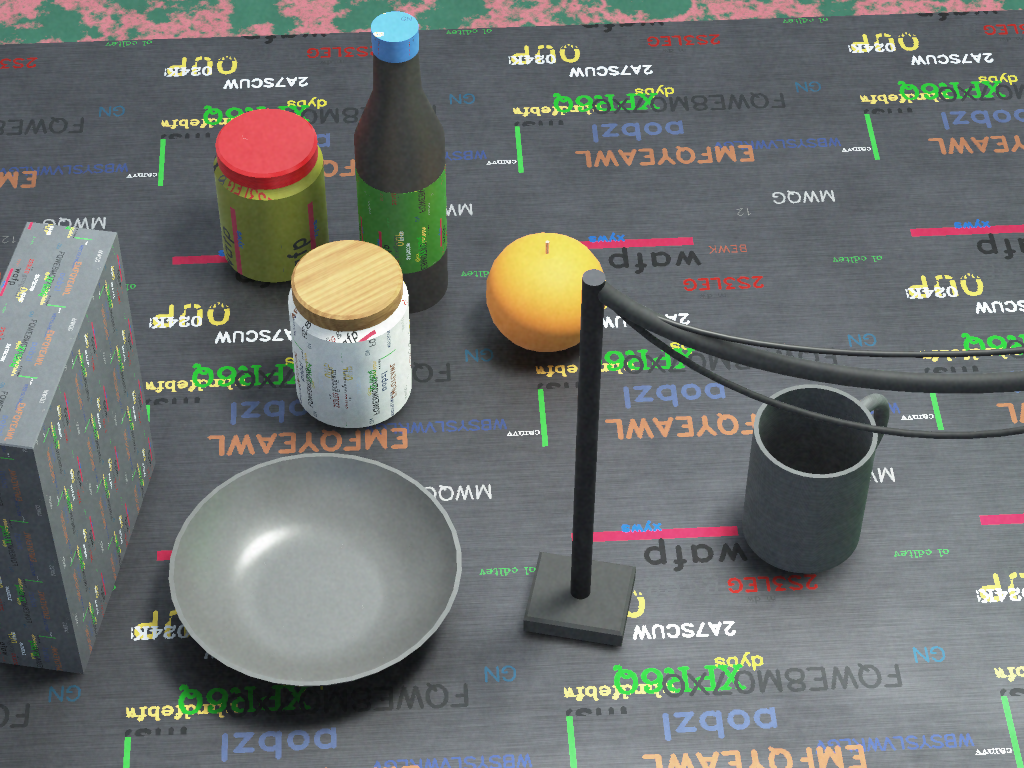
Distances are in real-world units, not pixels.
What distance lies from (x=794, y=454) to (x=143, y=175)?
53.8cm

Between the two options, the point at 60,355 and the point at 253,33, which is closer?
the point at 60,355

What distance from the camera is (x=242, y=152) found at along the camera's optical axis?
63.12 inches

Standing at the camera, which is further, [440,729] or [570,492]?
[570,492]

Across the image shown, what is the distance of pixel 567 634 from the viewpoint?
1.46 metres

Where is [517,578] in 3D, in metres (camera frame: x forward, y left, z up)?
(1.496, -0.003, -0.122)

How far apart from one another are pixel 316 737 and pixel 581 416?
0.26 m

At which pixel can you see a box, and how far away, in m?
(66,442), 1.348 m

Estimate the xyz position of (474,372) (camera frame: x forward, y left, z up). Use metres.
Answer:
(1.612, 0.025, 0.008)

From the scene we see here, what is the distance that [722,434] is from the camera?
1576 millimetres

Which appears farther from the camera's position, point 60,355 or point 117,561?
point 117,561

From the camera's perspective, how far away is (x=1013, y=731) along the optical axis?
4.663ft

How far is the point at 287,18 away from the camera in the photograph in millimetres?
2819

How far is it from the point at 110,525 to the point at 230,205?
265mm

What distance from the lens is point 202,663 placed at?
145.2cm

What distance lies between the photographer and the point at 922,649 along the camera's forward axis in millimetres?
1461

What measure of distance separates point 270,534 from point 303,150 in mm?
271

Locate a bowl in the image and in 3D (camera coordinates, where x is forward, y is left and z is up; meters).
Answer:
(315, 569), at (1.495, 0.124, -0.117)

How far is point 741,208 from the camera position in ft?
5.64
